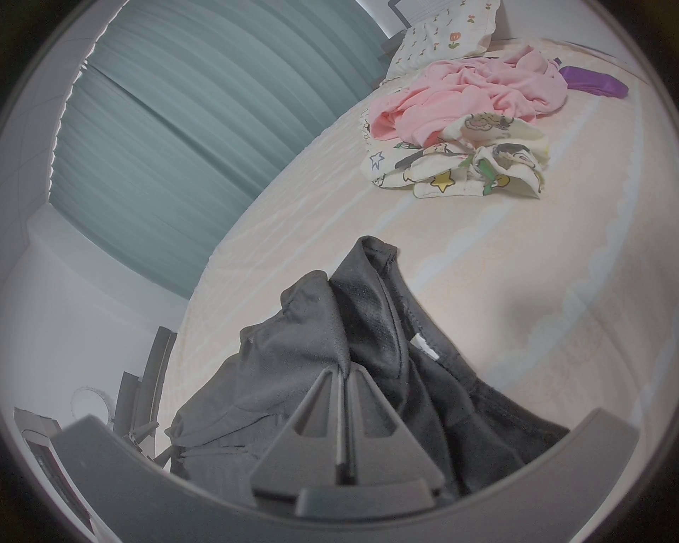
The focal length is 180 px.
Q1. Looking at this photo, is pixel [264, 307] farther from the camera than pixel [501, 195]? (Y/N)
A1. Y

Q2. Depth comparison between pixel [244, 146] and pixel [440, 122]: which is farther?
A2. pixel [244, 146]

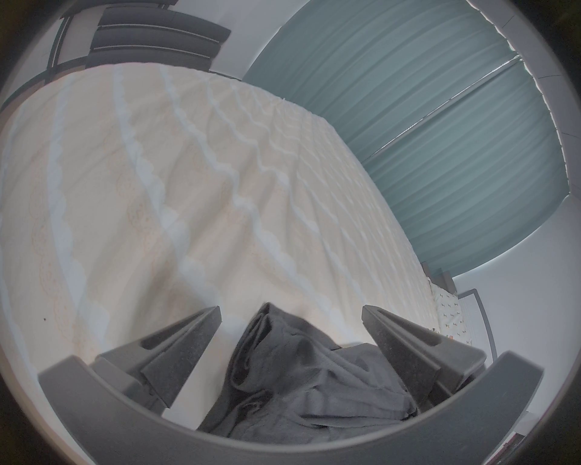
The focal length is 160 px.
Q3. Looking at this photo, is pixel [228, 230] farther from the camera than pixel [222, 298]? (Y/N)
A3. Y

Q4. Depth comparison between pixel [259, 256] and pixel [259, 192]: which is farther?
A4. pixel [259, 192]

